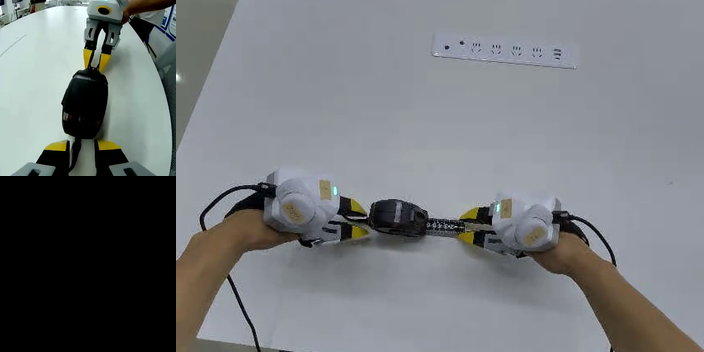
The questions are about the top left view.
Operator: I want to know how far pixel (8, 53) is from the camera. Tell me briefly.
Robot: Somewhere near 28.8 cm.
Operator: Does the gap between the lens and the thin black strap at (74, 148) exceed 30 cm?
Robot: no
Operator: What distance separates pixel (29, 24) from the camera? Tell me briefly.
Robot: Estimated at 51.2 cm.
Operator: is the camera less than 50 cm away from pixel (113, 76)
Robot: yes
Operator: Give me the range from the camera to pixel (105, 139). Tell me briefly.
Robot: 14.9 cm or so.
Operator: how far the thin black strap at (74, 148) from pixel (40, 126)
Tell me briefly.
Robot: Best guess: 7.3 cm.
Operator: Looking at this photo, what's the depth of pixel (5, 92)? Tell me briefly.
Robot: About 18.5 cm.
